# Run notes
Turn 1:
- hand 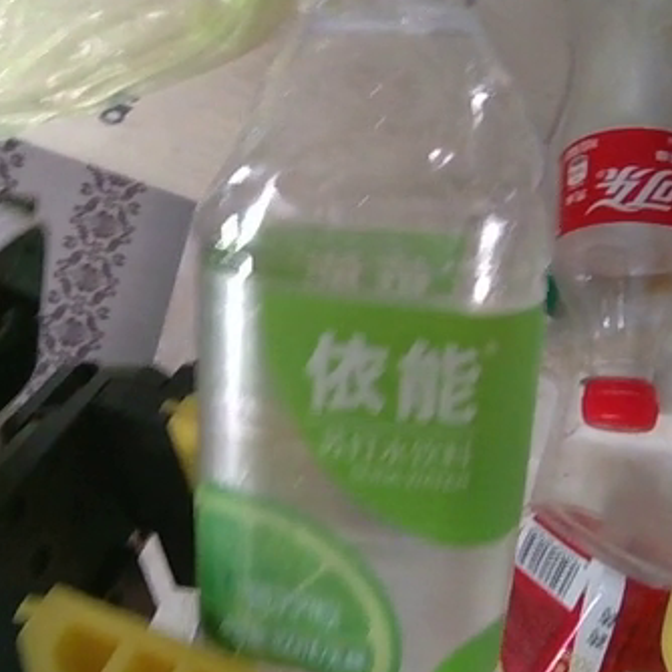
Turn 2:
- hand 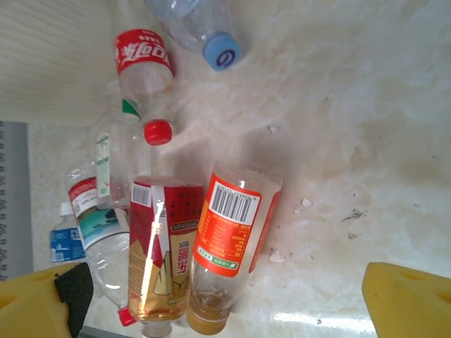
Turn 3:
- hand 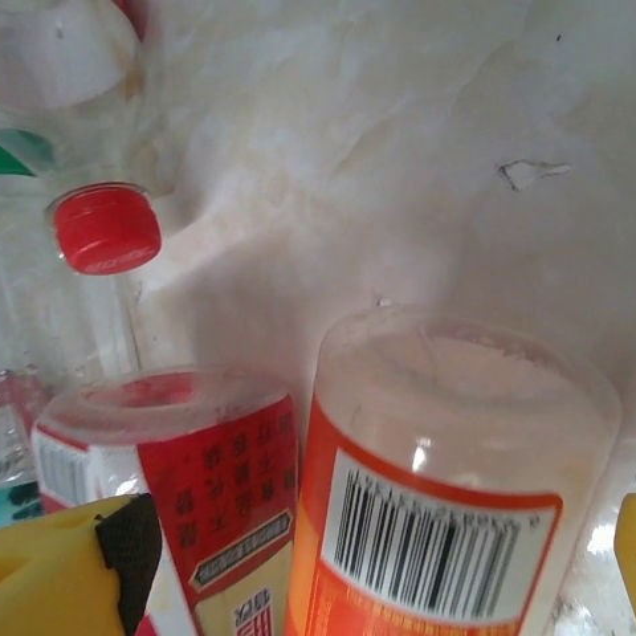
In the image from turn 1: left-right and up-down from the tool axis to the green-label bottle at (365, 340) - Right 13 mm and up 16 mm
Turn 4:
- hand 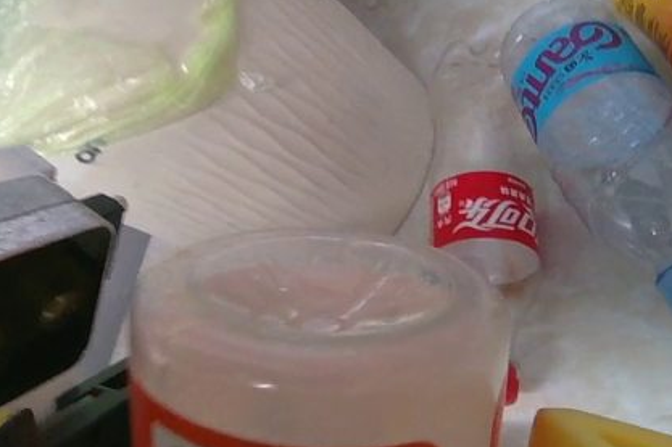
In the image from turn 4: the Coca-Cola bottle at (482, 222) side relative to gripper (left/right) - Right
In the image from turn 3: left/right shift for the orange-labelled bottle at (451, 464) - Right 10 mm
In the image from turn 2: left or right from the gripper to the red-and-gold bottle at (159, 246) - Left
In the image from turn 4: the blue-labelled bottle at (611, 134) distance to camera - 314 mm
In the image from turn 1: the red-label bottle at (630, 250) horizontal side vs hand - Right
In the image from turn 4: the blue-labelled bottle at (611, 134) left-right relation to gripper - Right
